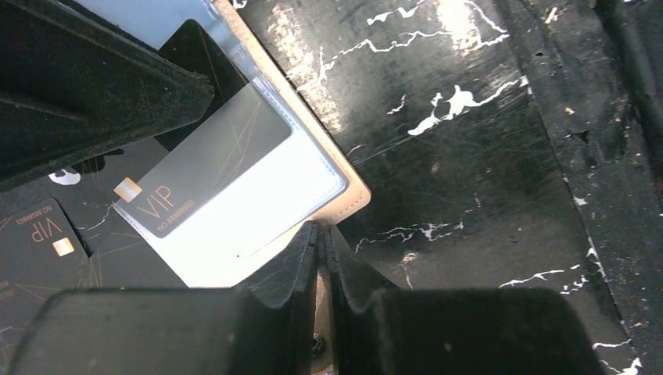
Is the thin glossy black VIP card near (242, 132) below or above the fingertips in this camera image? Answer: In the camera image, the thin glossy black VIP card near (242, 132) is above the fingertips.
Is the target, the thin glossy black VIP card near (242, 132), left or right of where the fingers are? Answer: Pretty sure it's left.
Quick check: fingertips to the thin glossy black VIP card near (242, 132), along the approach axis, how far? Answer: Estimated 2.7 cm.
